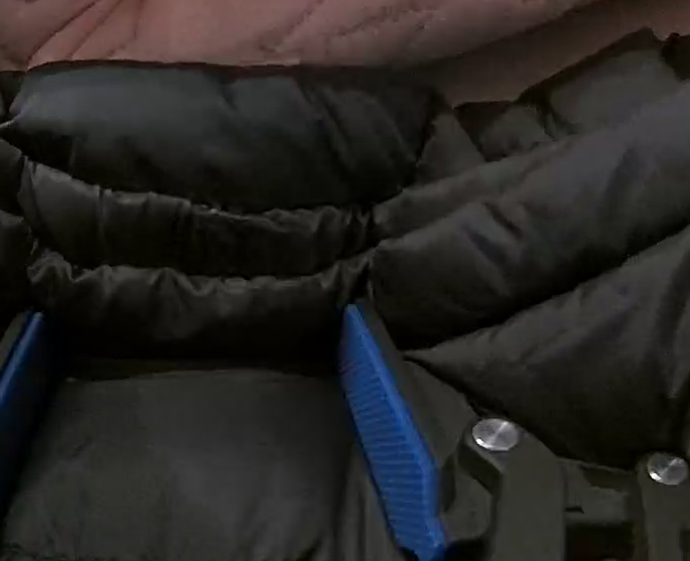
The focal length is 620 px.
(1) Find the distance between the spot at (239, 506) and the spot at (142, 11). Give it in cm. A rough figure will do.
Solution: 11 cm
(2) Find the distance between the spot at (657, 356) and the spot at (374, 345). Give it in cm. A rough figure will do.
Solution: 5 cm
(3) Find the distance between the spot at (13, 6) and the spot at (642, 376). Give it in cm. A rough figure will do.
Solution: 15 cm
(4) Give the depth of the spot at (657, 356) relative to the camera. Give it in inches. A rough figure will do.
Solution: 4 in
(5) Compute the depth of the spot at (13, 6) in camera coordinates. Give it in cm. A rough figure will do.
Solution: 12 cm
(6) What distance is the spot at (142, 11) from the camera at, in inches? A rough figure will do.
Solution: 5 in
